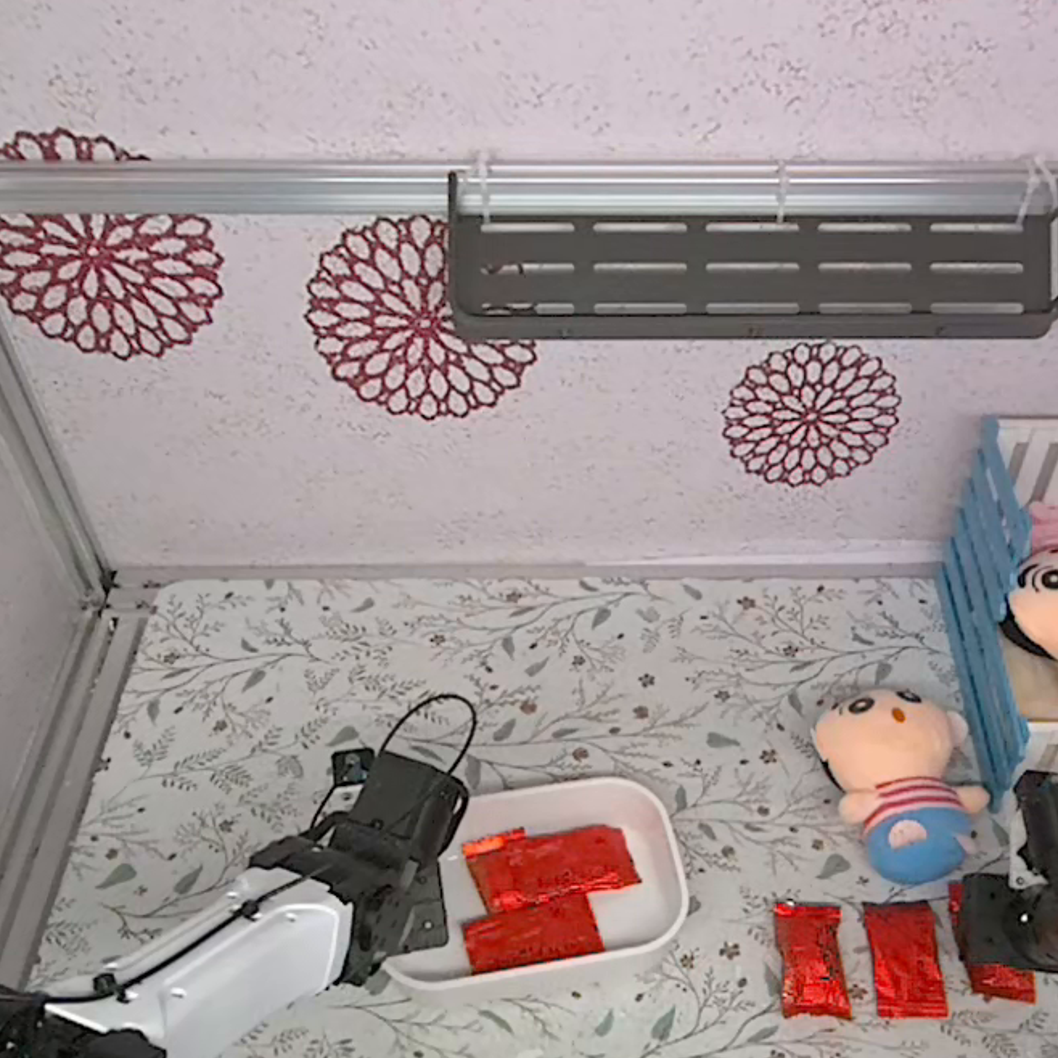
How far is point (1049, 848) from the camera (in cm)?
79.5
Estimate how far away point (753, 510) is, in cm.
124.3
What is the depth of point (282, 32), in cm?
87.1
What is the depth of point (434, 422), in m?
1.15
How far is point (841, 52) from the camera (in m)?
0.89
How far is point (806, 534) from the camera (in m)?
1.27
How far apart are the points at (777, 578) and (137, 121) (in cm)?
70.7
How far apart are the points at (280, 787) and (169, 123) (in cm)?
54.9
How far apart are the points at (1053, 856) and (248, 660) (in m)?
0.77
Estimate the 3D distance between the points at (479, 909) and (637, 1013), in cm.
15.8
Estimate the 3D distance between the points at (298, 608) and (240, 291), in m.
0.32
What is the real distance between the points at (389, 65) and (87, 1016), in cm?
72.9
